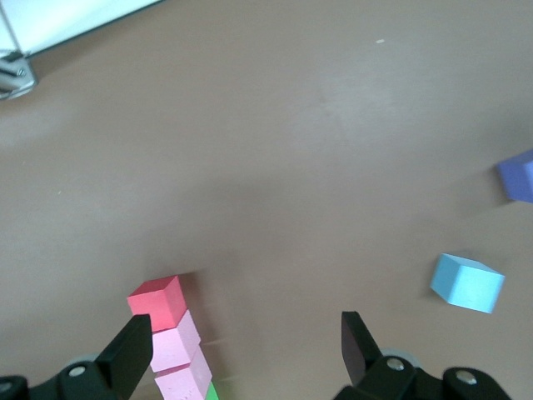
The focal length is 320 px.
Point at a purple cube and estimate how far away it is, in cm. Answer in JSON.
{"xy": [518, 176], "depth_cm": 44.5}
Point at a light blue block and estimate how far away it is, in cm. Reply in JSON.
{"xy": [466, 283], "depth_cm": 45.2}
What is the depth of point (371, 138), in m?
0.486
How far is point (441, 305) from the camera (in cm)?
51.8
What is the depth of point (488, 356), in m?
0.527
